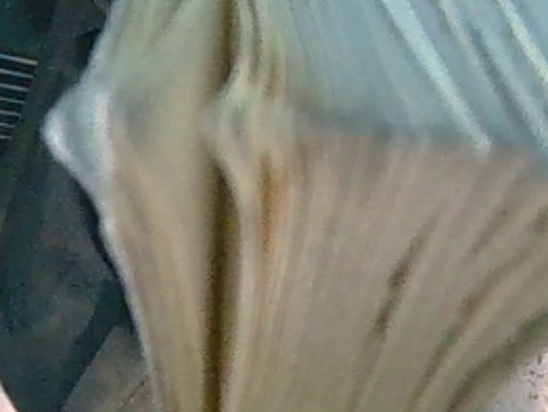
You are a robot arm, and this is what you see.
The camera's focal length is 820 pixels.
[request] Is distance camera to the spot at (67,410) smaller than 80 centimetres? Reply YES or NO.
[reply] YES.
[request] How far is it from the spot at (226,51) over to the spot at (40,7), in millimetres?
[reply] 632 millimetres.
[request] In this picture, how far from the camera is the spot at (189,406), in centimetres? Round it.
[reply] 6 centimetres.
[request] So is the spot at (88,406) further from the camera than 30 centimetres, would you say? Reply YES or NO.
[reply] YES.
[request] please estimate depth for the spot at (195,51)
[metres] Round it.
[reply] 0.06 metres.
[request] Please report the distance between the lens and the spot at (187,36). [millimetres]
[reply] 60 millimetres.
